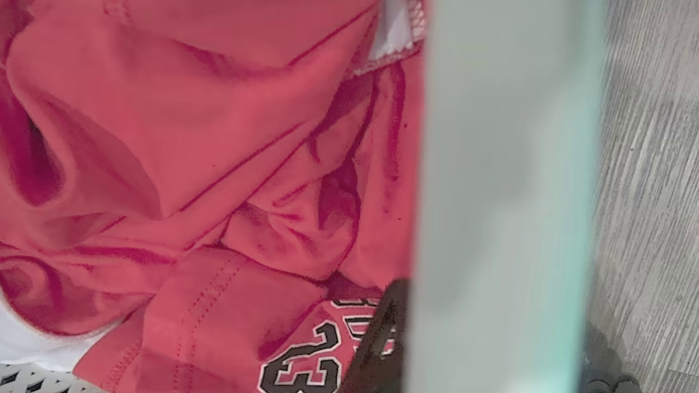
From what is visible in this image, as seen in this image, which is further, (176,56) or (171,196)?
(171,196)

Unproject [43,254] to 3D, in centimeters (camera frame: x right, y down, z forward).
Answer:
(-11.1, 2.2, 19.6)

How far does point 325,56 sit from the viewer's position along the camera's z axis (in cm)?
13.5

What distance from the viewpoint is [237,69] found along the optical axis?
13.9 centimetres

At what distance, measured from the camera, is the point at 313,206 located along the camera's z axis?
0.171 metres

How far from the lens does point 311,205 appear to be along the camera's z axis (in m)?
0.171

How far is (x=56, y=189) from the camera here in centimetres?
16.7

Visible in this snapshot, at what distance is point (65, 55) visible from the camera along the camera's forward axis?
5.67 inches

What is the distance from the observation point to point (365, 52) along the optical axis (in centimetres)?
14.5

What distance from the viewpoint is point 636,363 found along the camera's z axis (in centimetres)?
36.5

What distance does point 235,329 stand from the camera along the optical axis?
0.172 m

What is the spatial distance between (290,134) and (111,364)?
116 mm

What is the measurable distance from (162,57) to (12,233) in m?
0.092

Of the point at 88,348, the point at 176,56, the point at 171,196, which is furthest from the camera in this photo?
the point at 88,348

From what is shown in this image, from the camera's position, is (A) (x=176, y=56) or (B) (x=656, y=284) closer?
(A) (x=176, y=56)

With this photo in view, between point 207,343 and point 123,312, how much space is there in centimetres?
4.9

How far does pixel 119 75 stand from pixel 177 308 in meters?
0.077

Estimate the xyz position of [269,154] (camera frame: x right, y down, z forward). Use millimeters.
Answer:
(-24, -13, 156)

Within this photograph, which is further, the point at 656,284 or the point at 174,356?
the point at 656,284

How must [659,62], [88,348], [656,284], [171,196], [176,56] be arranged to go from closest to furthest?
[176,56], [171,196], [88,348], [659,62], [656,284]

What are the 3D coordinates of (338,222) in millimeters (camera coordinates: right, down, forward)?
(-4, 9, 178)

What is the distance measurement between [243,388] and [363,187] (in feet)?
0.261

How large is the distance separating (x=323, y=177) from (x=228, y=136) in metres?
0.039
